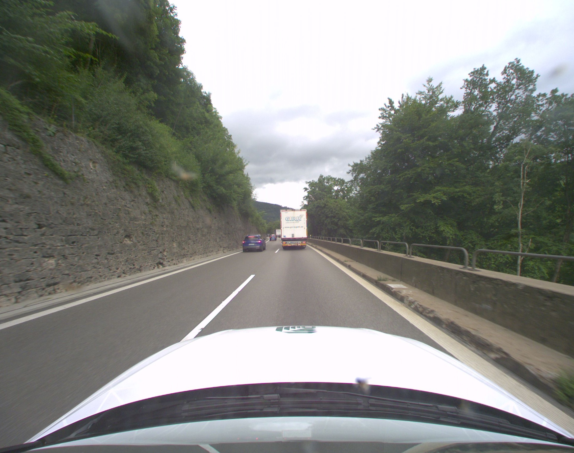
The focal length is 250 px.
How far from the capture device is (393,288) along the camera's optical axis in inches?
236

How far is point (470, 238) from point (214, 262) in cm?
2421

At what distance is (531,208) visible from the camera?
23.9 meters

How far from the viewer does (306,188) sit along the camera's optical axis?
2635 inches

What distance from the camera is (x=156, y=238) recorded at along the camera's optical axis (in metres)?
11.7

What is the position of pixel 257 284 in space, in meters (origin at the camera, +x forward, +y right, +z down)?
(7.49, -0.88, 1.77)

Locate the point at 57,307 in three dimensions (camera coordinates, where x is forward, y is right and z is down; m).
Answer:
(5.42, -4.98, 1.75)

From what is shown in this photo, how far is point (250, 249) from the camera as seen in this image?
70.9 ft

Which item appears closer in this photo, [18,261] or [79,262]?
[18,261]

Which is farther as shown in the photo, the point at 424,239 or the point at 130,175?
the point at 424,239

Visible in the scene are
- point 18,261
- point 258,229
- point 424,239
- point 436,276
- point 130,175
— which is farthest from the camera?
point 258,229

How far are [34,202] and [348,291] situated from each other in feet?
28.0

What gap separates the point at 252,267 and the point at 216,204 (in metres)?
13.4

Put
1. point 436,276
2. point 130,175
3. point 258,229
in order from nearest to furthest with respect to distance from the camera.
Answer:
point 436,276
point 130,175
point 258,229

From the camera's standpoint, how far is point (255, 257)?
1684 cm

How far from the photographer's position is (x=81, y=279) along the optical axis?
726 centimetres

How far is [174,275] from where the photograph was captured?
384 inches

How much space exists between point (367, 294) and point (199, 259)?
12.1 metres

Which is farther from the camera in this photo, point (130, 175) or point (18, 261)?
point (130, 175)

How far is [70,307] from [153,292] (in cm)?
164

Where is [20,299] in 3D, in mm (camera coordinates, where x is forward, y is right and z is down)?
(5655, -6014, 1643)

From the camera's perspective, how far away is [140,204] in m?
11.3

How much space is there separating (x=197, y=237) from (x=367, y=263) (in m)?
11.3
